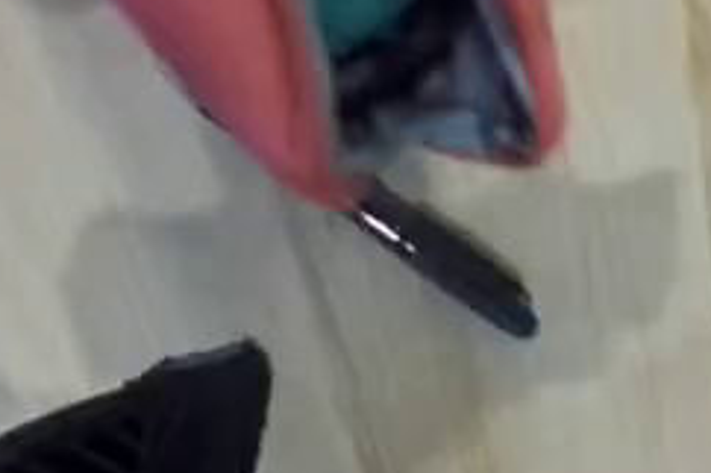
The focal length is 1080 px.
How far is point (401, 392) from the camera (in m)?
0.362
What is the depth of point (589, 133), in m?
0.343
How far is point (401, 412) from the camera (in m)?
0.365
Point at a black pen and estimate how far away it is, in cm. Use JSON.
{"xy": [433, 257], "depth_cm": 33.8}
